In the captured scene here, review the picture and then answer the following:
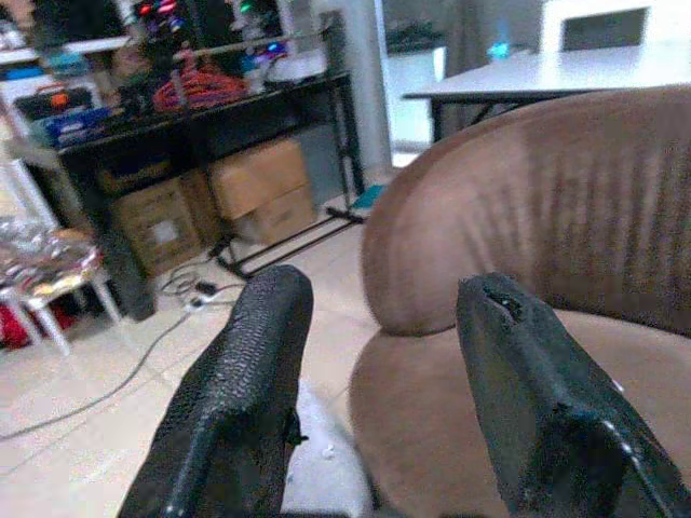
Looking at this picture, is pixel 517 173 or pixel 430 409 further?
pixel 517 173

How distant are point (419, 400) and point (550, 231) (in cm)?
38.9

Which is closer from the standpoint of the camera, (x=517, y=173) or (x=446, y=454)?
(x=446, y=454)

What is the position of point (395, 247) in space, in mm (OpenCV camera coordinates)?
(81, -22, 757)

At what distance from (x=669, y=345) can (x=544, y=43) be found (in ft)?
3.75

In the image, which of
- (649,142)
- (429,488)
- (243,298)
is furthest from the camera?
(649,142)

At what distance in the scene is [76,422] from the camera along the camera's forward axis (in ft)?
4.24

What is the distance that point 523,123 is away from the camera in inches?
31.92

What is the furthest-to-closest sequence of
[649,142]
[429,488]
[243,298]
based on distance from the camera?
[649,142] → [429,488] → [243,298]

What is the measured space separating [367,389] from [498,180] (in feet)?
1.43

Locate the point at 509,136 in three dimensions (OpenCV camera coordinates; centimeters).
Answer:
(29.7, -23.0, 80.5)

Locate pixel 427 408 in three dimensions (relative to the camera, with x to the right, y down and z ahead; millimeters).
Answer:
(114, 216, 637)

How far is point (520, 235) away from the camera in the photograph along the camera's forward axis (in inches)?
31.41

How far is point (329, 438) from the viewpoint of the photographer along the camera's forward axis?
0.65 meters

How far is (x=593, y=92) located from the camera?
872 millimetres

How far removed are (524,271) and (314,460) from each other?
1.640 ft

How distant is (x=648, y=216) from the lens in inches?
27.63

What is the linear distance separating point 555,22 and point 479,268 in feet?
3.50

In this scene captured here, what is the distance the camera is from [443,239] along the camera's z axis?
77.5cm

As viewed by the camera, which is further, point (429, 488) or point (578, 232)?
point (578, 232)

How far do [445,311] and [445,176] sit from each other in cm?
24.7

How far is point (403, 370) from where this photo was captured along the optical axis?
2.386 ft

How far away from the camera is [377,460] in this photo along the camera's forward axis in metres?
0.62
